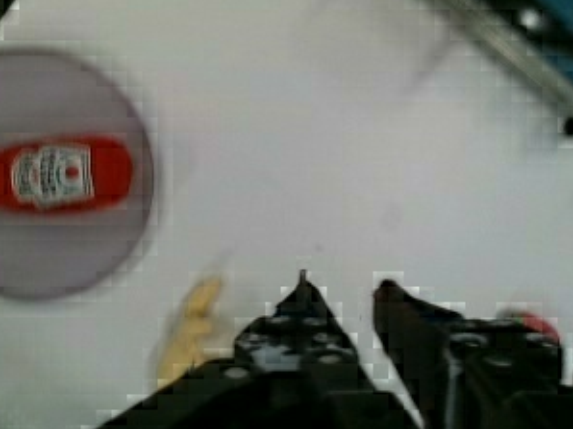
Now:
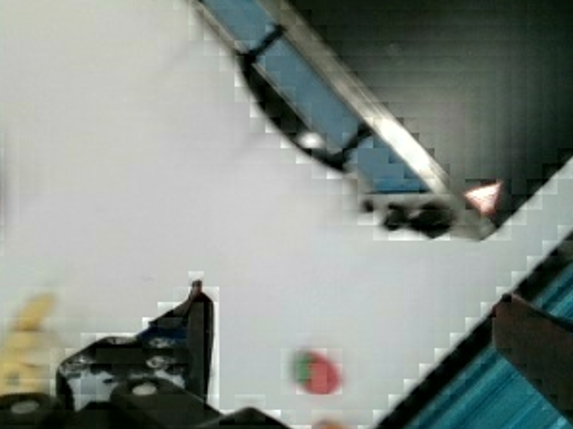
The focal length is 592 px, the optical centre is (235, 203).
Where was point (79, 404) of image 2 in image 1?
on the gripper
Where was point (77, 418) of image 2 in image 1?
on the gripper
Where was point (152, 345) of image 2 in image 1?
on the gripper
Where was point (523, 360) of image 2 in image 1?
on the gripper
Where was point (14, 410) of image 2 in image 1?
on the gripper
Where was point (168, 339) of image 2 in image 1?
on the gripper
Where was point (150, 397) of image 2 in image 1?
on the gripper
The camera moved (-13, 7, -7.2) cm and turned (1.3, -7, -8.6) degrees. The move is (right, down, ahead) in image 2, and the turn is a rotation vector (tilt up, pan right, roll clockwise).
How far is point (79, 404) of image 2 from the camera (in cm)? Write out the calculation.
In image 1: it moves with the camera, so can't triangulate
Depth ≈ 10.4 cm
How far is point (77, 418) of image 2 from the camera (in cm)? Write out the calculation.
In image 1: it moves with the camera, so can't triangulate
Depth ≈ 10.1 cm
